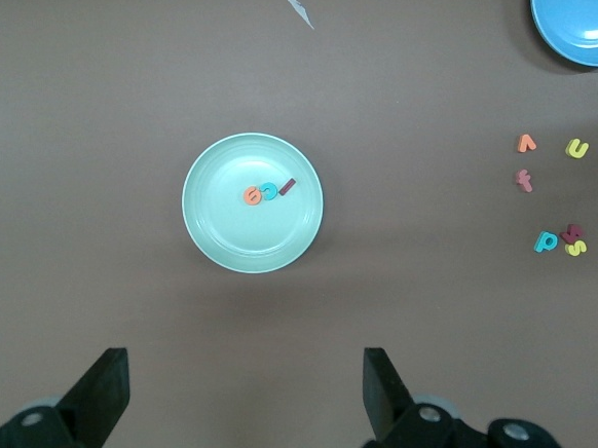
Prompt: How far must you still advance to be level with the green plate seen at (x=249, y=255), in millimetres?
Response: 413

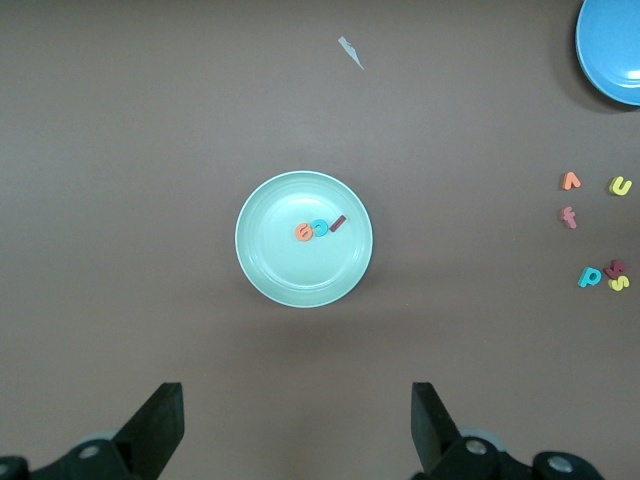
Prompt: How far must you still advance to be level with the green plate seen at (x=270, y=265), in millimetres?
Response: 414

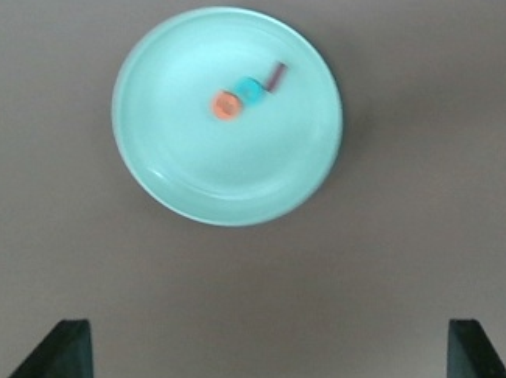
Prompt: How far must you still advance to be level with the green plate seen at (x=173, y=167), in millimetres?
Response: 385

